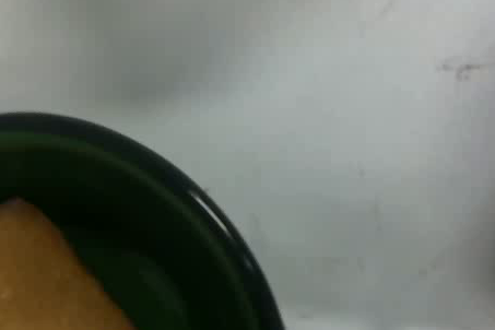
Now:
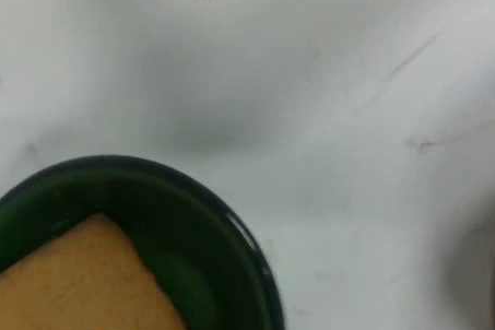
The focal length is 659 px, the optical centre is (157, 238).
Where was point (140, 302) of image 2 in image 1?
[82, 319]
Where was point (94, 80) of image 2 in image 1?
[0, 12]
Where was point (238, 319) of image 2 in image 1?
out of view
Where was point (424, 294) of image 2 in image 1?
[476, 281]
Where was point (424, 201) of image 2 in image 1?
[470, 151]
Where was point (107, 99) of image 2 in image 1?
[21, 39]
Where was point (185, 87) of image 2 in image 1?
[126, 14]
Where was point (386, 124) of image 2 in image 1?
[411, 44]
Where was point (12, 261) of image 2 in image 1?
out of view
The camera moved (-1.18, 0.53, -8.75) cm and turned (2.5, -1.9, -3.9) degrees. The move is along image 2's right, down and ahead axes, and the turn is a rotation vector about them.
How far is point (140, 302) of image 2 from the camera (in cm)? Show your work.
In image 1: (82, 319)
Lens distortion: small
With the camera's turn undone = (82, 319) rotated by (-2.5, 1.9, 3.9) degrees = (97, 343)
Disparity in x = 97 - 140 = -43 px
Pixels from centre = 97 - 157 = -60 px
Depth = (focal length * move right - pixels from centre * move ahead) / disparity = (659 * (-1.18) - (-60) * (-8.75)) / (-43) = (-777.62 - 525) / (-43) = -1302.62 / (-43) = 30.3 cm
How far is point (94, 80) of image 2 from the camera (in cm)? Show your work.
In image 1: (0, 12)
Lens distortion: small
With the camera's turn undone = (0, 12) rotated by (-2.5, 1.9, 3.9) degrees = (39, 36)
Disparity in x = 39 - 94 = -55 px
Pixels from centre = 39 - 157 = -118 px
Depth = (focal length * move right - pixels from centre * move ahead) / disparity = (659 * (-1.18) - (-118) * (-8.75)) / (-55) = (-777.62 - 1032.5) / (-55) = -1810.12 / (-55) = 32.9 cm
